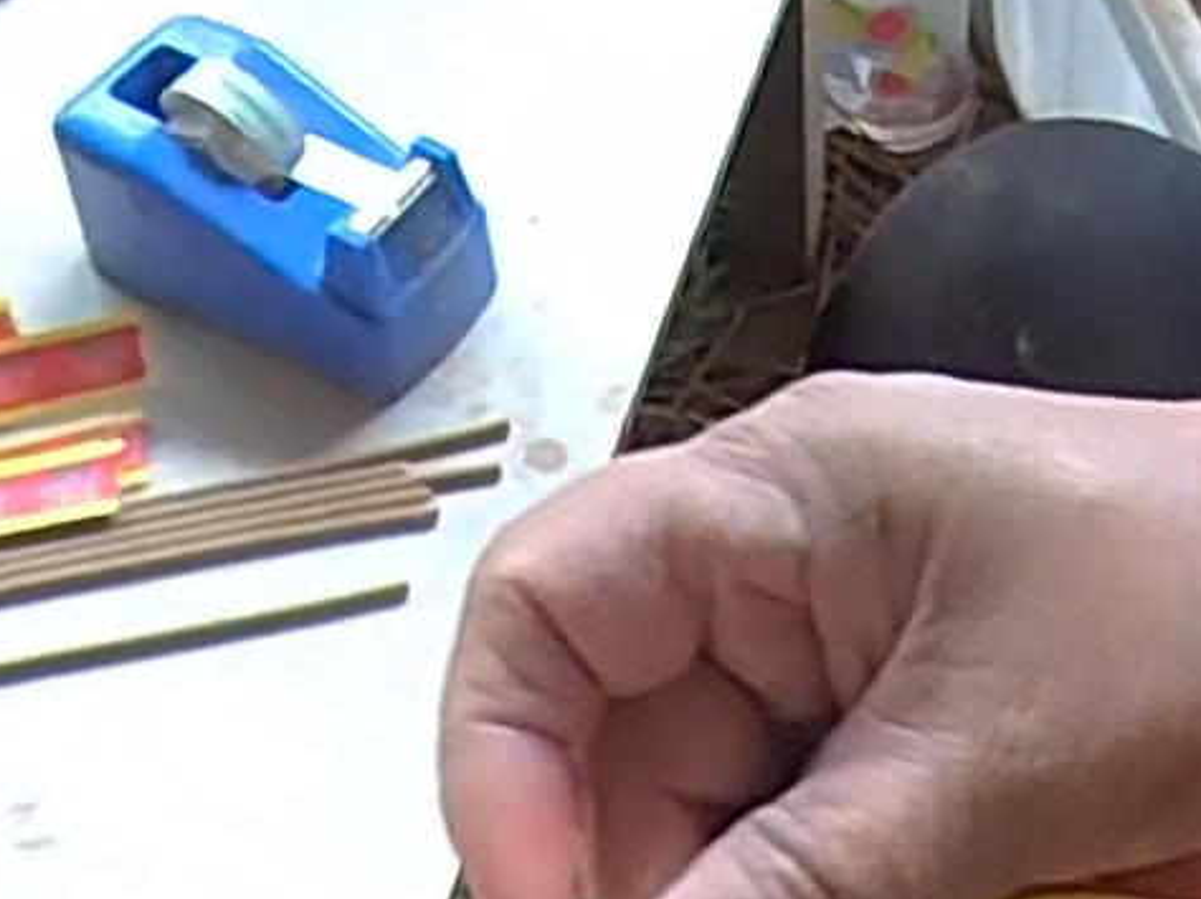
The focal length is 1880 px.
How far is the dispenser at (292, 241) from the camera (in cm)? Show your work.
Edge pixels: (73, 97), (474, 328)
Physical span ≈ 11.5 cm
Apparent span = sqrt((474 - 73)^2 + (328 - 97)^2) = 463 px
Distance = focal length * physical span / apparent span = 1880 * 11.5 / 463 = 46.7 cm
